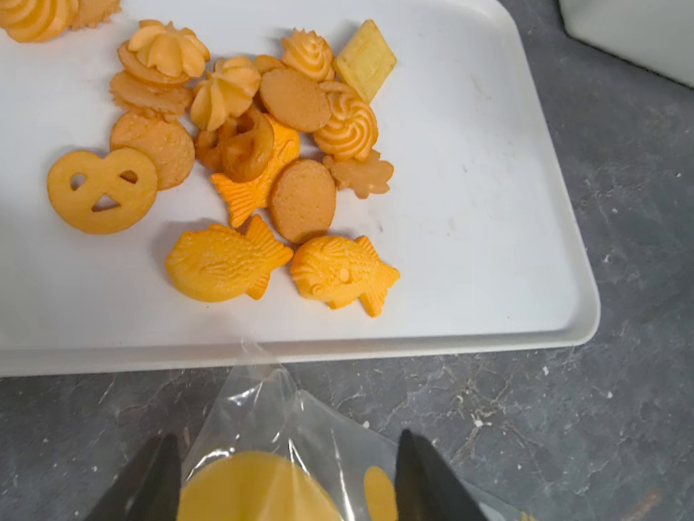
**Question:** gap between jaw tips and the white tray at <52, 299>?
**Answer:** It's 0.143 metres.

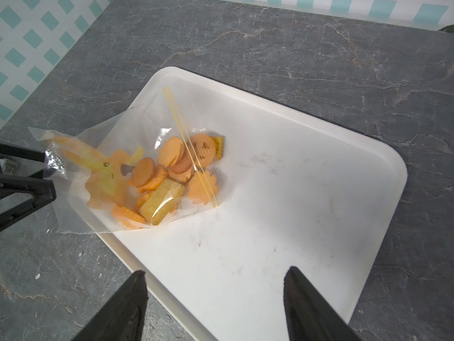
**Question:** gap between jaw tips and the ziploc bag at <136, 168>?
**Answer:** It's 0.214 metres.

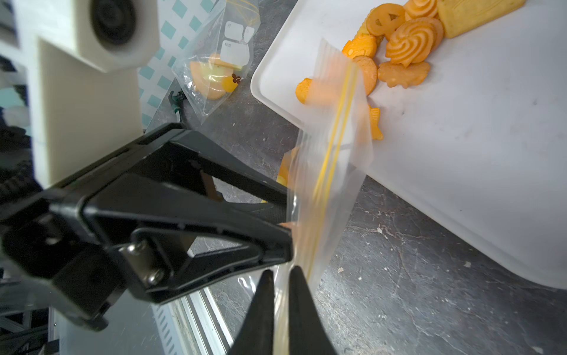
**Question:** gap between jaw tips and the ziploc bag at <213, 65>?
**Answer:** It's 0.310 metres.

